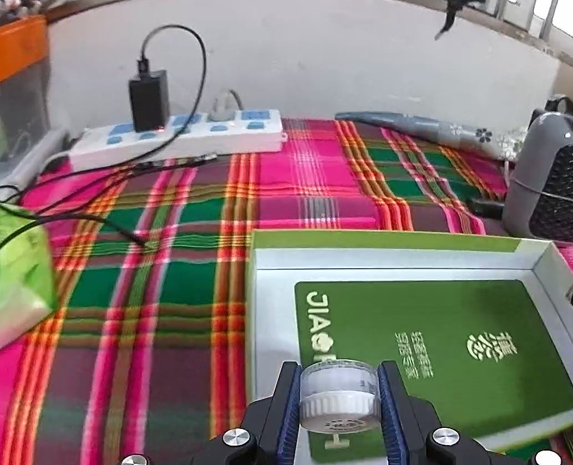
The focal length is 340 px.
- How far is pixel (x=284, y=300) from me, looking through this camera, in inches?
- 8.3 in.
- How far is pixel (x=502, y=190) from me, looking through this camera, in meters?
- 0.354 m.
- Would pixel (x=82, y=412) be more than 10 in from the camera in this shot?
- No.
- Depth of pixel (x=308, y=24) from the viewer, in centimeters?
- 48.1 cm.
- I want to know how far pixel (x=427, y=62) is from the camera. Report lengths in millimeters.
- 530 mm.
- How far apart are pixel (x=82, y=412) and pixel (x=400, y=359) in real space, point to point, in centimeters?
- 18.8 cm.
